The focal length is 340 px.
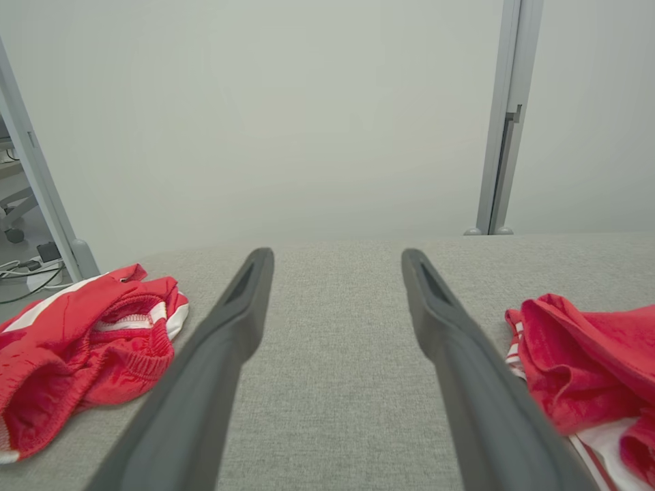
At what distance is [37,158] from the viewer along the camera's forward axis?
75.8 cm

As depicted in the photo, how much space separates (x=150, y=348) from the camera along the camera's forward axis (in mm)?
279

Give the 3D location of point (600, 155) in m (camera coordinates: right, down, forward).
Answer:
(0.547, -0.181, 0.622)

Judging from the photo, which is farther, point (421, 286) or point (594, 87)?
point (594, 87)

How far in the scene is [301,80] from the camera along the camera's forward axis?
0.623 m

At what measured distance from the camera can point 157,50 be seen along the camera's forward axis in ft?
2.046

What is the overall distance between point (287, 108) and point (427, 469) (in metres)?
0.622

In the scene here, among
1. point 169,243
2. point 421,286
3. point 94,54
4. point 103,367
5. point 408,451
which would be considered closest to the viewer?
point 421,286

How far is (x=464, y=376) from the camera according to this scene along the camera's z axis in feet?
0.205

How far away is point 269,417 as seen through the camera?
0.226 m

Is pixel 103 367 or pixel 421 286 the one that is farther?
pixel 103 367

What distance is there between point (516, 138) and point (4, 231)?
6.408 feet

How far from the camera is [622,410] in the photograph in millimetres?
175

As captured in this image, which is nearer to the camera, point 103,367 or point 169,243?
point 103,367

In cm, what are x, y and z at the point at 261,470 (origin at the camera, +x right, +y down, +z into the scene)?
(-3.8, 13.2, 19.8)

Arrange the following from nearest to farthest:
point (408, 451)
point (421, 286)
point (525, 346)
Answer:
1. point (421, 286)
2. point (408, 451)
3. point (525, 346)

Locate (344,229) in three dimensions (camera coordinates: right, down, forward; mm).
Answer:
(39, -36, 757)

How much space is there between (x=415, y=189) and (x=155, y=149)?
0.555 metres

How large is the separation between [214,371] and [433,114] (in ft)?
2.165

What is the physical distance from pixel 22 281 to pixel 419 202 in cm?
130.0

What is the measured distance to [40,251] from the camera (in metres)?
1.209

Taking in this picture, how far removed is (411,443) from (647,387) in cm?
12.7

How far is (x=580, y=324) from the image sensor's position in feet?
0.657
